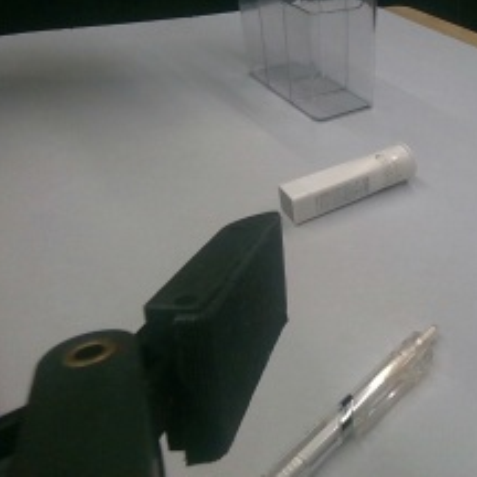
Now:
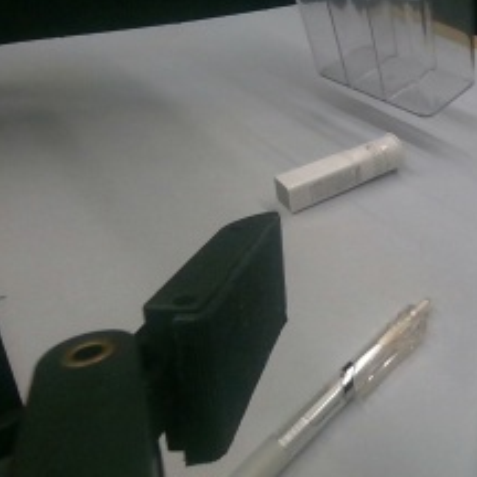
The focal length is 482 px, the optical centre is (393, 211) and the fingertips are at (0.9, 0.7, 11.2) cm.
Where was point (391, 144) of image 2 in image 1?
[402, 154]
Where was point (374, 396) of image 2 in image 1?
[374, 432]
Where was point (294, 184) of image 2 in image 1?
[299, 194]
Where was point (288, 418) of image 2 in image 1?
[281, 458]
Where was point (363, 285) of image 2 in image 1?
[367, 307]
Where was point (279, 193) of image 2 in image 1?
[283, 203]
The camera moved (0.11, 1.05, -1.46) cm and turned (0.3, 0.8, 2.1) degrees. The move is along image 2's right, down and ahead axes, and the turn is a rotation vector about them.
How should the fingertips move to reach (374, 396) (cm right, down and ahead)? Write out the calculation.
In image 1: (374, 432)
Lens distortion: small
With the camera's turn undone = (374, 432) rotated by (-0.3, -0.8, -2.1) degrees = (375, 436)
Disparity in y = 436 - 396 = 40 px
Pixels from centre = 436 - 211 = 225 px
Depth = (focal length · move down - pixels from centre · move ahead) / disparity = (482 · 1.05 - 225 · (-1.46)) / 40 = (506.1 - (-328.5)) / 40 = 834.6 / 40 = 20.9 cm
Right of the camera = (x - centre x) · depth / focal length = (374 - 393) · 20.9 / 482 = -0.8 cm
Down from the camera = (y - centre y) · depth / focal length = (396 - 211) · 20.9 / 482 = 8.0 cm
From the fingertips = (right, down, depth) - fingertips = (-0.8, 8.0, 20.9) - (0.9, 0.7, 11.2) = (-1.7, 7.3, 9.7) cm
Would closing now pinch that exact spot? no
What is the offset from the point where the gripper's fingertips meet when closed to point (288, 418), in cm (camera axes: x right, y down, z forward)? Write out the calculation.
In image 1: (281, 458)
Lens distortion: small
With the camera's turn undone = (281, 458) rotated by (-0.3, -0.8, -2.1) degrees = (283, 466)
Disparity in y = 466 - 418 = 48 px
Pixels from centre = 466 - 211 = 255 px
Depth = (focal length · move down - pixels from centre · move ahead) / disparity = (482 · 1.05 - 255 · (-1.46)) / 48 = (506.1 - (-372.3)) / 48 = 878.4 / 48 = 18.3 cm
Right of the camera = (x - centre x) · depth / focal length = (288 - 393) · 18.3 / 482 = -4.0 cm
Down from the camera = (y - centre y) · depth / focal length = (418 - 211) · 18.3 / 482 = 7.9 cm
From the fingertips = (right, down, depth) - fingertips = (-4.0, 7.9, 18.3) - (0.9, 0.7, 11.2) = (-4.9, 7.2, 7.1) cm
Would closing now pinch that exact spot? no
